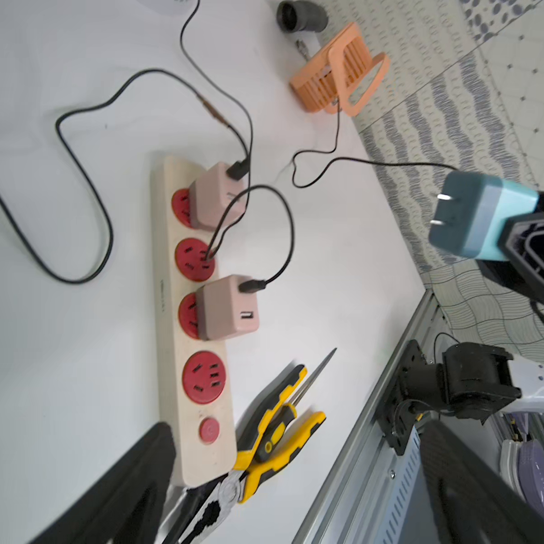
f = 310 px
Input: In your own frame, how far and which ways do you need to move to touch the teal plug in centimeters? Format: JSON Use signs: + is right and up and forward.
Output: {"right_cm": 9.7, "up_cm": 3.5, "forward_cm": 9.8}
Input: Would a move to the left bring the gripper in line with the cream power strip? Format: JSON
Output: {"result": true}
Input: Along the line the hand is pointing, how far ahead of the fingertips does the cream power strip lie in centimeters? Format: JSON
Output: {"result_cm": 12.1}
